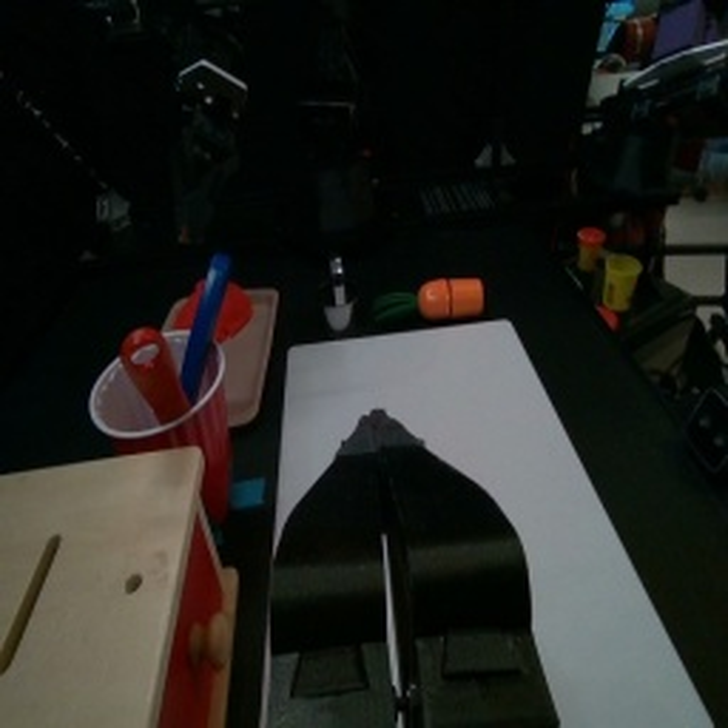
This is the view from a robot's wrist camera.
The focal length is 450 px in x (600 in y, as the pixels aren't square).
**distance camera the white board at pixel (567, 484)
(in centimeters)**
36.2

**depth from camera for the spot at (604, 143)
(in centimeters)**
70.6

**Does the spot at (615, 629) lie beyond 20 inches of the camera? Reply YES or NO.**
NO

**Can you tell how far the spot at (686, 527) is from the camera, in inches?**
13.0

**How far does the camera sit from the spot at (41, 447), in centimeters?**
44.1

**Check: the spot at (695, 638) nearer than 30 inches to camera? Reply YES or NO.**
YES

